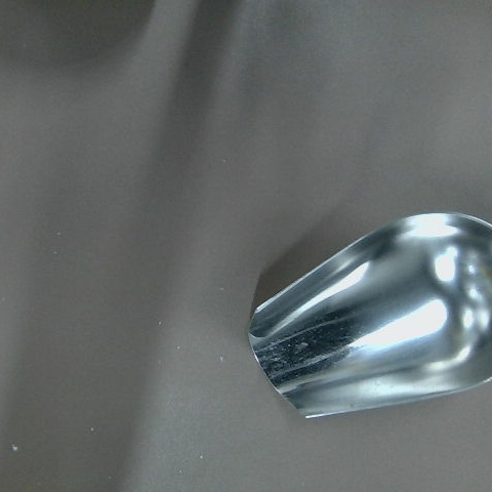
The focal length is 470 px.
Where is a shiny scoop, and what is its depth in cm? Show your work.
Location: (406, 318)
Endpoints: (371, 233), (405, 401)
Size in the image = sqrt((405 - 371)^2 + (401 - 233)^2) = 171 px
Real size: about 9.8 cm
Depth = focal length * real size / size in the image = 470 * 9.8 / 171 = 26.9 cm
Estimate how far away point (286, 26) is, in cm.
27.6
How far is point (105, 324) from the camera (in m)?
0.292
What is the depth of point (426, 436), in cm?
28.5
